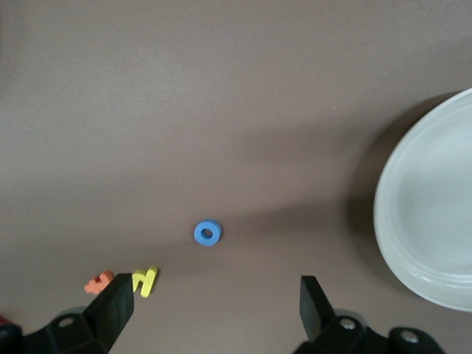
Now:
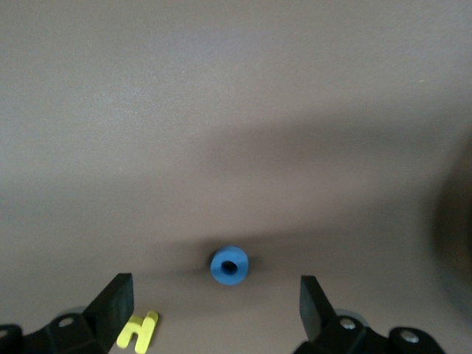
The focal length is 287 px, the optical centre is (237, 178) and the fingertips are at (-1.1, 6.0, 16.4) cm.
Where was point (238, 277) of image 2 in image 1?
[213, 240]
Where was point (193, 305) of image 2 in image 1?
[182, 261]
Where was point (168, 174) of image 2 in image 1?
[165, 168]
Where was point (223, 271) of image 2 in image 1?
[202, 236]
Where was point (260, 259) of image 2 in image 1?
[230, 228]
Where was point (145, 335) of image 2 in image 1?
[148, 283]
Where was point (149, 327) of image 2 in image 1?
[151, 277]
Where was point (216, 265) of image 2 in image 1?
[197, 232]
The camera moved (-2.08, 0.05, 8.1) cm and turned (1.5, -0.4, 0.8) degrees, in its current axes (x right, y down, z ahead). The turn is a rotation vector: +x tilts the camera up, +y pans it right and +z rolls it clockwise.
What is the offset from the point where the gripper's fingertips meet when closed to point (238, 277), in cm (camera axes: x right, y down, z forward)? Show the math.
Match in image 1: (213, 240)
Lens distortion: small
Corrected for the turn = (213, 240) rotated by (-1.5, 0.4, -0.8) degrees = (216, 248)
Parallax in y = 248 - 277 = -29 px
Pixels from centre = 248 - 178 = 70 px
Depth = (focal length * move down - pixels from centre * move ahead) / parallax = (287 * 0.05 - 70 * 8.1) / (-29) = (14.35 - 567) / (-29) = -552.65 / (-29) = 19.1 cm
Right of the camera = (x - centre x) * depth / focal length = (238 - 237) * 19.1 / 287 = 0.1 cm
Down from the camera = (y - centre y) * depth / focal length = (277 - 178) * 19.1 / 287 = 6.6 cm
From the fingertips = (right, down, depth) - fingertips = (0.1, 6.6, 19.1) - (-1.1, 6.0, 16.4) = (1.2, 0.6, 2.7) cm
Would closing now pinch that exact spot? no
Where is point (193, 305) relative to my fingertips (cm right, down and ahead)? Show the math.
Match in image 1: (182, 261)
Lens distortion: small
Corrected for the turn = (182, 261) rotated by (-1.5, 0.4, -0.8) degrees = (185, 270)
Parallax in y = 270 - 305 = -35 px
Pixels from centre = 270 - 178 = 92 px
Depth = (focal length * move down - pixels from centre * move ahead) / parallax = (287 * 0.05 - 92 * 8.1) / (-35) = (14.35 - 745.2) / (-35) = -730.85 / (-35) = 20.9 cm
Right of the camera: about -3.3 cm
Down from the camera: about 9.4 cm
From the fingertips = (right, down, depth) - fingertips = (-3.3, 9.4, 20.9) - (-1.1, 6.0, 16.4) = (-2.2, 3.4, 4.5) cm
Would closing now pinch that exact spot? no
